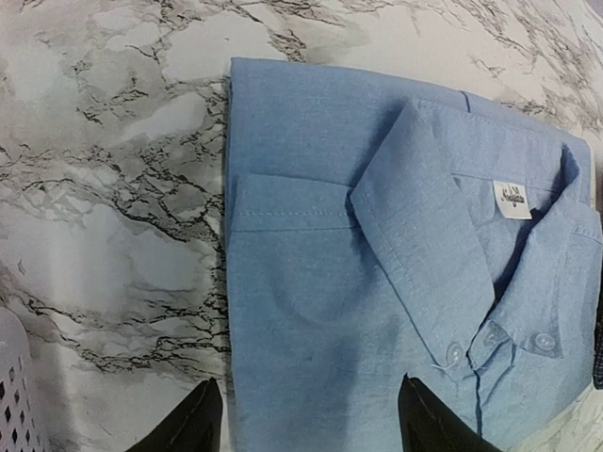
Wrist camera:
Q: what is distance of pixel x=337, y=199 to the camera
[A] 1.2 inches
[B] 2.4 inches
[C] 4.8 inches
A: [C]
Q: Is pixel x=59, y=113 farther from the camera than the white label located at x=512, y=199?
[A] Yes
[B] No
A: [B]
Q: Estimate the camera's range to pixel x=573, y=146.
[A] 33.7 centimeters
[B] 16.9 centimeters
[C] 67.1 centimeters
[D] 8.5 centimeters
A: [B]
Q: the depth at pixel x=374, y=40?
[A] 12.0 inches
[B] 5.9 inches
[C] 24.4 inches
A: [B]
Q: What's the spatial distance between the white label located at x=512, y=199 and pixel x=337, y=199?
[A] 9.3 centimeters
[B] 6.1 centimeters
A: [A]
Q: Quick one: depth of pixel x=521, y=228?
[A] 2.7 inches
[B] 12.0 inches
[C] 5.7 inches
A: [C]
